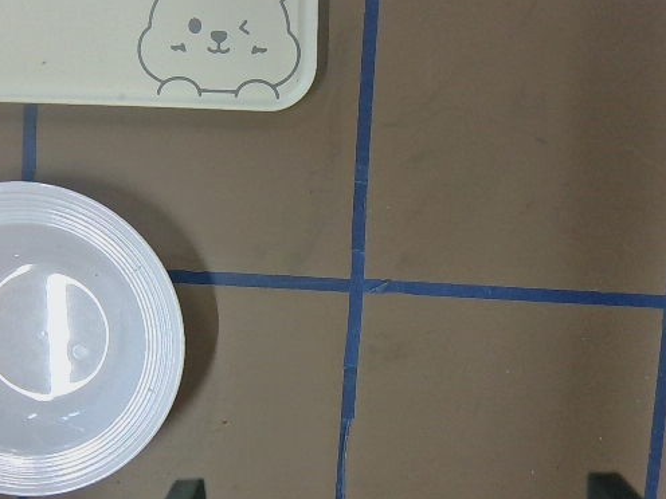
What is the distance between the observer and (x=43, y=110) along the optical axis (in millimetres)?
461

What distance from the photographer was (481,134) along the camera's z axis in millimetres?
458

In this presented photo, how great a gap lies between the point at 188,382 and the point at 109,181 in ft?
0.527

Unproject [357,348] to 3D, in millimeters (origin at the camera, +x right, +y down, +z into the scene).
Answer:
(19, 75, 469)

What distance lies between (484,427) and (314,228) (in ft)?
0.652

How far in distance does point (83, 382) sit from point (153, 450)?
0.240ft

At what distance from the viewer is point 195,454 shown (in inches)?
18.71

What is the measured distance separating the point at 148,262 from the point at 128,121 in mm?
108

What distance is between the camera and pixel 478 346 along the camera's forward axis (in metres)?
0.468

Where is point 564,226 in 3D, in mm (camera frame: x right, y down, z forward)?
(172, -17, 461)

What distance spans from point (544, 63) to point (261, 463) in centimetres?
36.5

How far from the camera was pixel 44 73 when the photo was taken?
1.501ft

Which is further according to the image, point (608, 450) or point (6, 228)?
point (608, 450)

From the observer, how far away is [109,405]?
45.6 centimetres

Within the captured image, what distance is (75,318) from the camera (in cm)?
46.4

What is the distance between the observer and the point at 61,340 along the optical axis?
0.465 m

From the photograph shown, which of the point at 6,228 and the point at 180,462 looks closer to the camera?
the point at 6,228

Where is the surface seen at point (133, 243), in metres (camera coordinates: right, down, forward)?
(-0.137, -0.004, 0.434)

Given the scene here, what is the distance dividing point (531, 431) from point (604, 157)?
21.3cm

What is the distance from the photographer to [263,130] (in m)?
0.460
